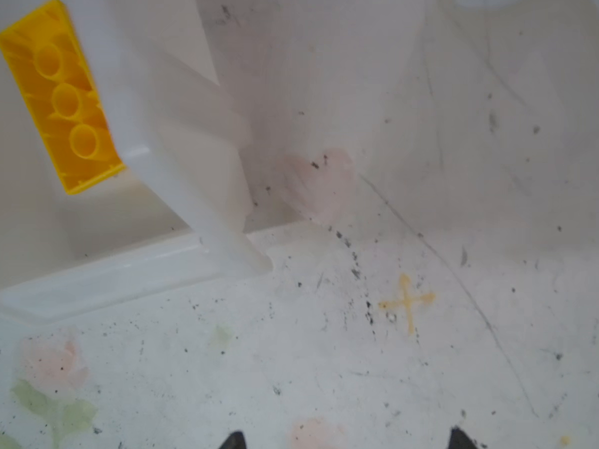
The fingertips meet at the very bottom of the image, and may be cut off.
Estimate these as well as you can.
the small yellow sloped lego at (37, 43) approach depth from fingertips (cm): 8
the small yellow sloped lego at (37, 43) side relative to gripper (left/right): left
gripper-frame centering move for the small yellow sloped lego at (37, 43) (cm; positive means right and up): (-12, 10)
